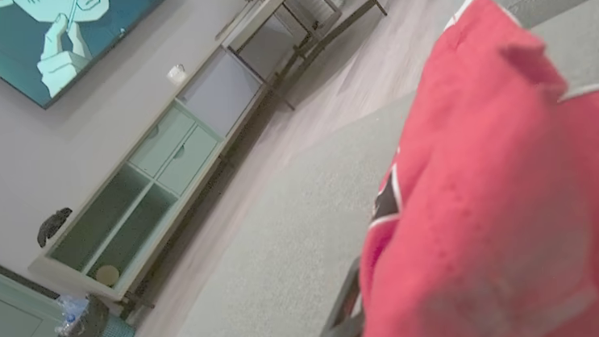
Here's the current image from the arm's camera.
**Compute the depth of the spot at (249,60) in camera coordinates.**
269 cm.

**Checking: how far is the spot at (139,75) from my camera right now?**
259 cm.

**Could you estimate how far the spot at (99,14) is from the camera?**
250 cm.

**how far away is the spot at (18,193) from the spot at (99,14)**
105 cm.

